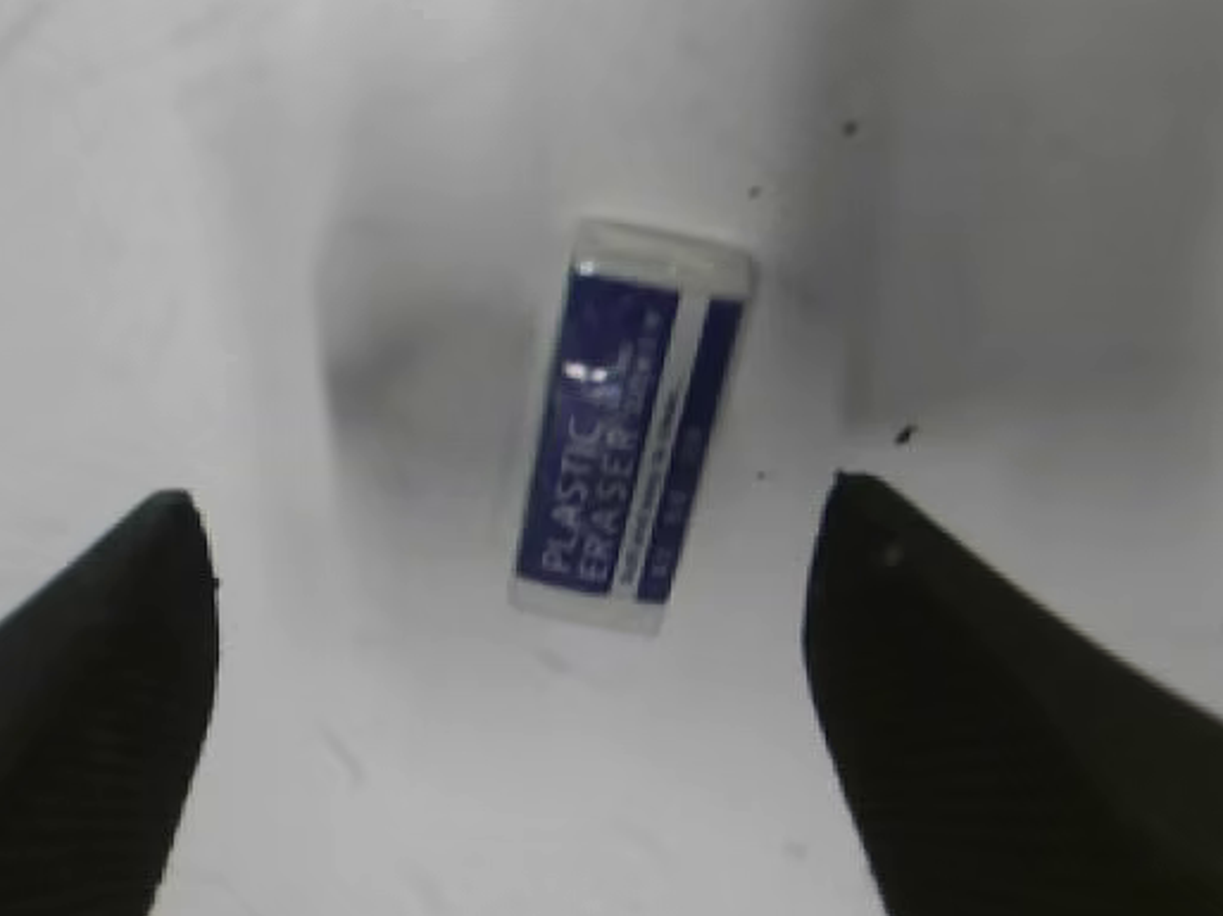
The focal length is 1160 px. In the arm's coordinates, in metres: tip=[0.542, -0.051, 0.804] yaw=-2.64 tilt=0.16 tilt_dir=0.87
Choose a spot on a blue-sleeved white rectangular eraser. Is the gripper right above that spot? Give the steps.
Blue-sleeved white rectangular eraser: pixel (657, 298)
Where the gripper would land: (534, 488)
Offset right in the image ≈ 0.013 m
Offset up in the image ≈ 0.024 m
Image right, in the arm's axes = (cos(yaw), sin(yaw)) = (cos(-2.64), sin(-2.64)) = (-0.877, -0.481)
Image up, in the arm's axes = (-sin(yaw), cos(yaw)) = (0.481, -0.877)
Move = offset right × image right + offset up × image up = 0.013 × (-0.877, -0.481) + 0.024 × (0.481, -0.877) = (0.000, -0.027) m
Goal = tip + move = (0.542, -0.051) + (0.000, -0.027) = (0.542, -0.078) m
Distance to move = √(0.000² + (-0.027)²) = 0.027 m
Lined up (within 0.02 m)? 0.027 ≥ 0.02, so no
